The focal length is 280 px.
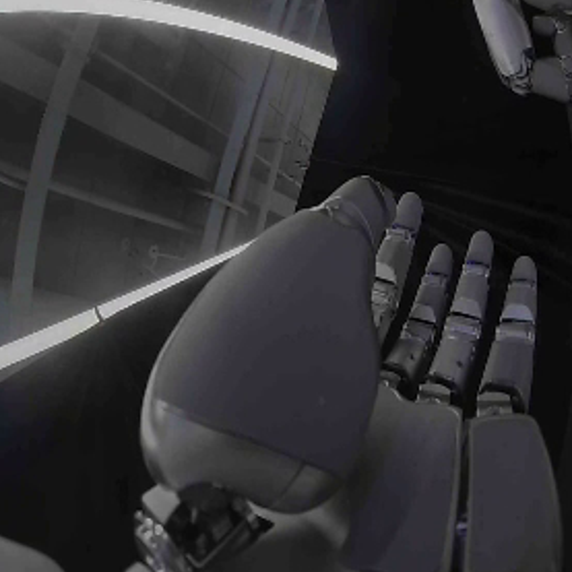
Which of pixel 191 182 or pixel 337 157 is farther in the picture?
pixel 191 182

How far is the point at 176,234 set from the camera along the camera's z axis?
220.9 centimetres

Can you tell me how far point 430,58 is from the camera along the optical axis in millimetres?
873

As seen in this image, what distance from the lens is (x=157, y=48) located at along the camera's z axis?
1673 mm

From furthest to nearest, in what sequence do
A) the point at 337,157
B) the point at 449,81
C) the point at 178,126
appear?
1. the point at 178,126
2. the point at 337,157
3. the point at 449,81

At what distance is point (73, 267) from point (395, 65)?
7.972 feet

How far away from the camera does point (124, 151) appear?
1813mm

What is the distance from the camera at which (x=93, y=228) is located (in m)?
1.91

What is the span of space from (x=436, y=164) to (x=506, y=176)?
0.32m

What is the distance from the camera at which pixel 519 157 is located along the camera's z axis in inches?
30.80

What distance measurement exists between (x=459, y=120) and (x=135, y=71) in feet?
6.86

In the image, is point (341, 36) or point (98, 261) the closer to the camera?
point (341, 36)

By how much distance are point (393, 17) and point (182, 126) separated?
1738 millimetres

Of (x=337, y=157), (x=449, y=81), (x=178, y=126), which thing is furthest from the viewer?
(x=178, y=126)

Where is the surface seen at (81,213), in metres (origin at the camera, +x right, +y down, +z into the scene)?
(-1.549, -0.355, 1.796)

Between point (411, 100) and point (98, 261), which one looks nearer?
point (411, 100)

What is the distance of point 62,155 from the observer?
4.968ft

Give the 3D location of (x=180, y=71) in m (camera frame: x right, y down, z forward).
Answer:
(-0.868, -1.304, 1.852)

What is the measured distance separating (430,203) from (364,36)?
0.71 meters

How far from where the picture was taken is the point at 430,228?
3.261ft

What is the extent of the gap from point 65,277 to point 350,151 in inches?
86.39

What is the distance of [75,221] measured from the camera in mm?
1782

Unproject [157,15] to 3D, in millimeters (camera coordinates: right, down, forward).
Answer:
(-691, -1050, 1065)
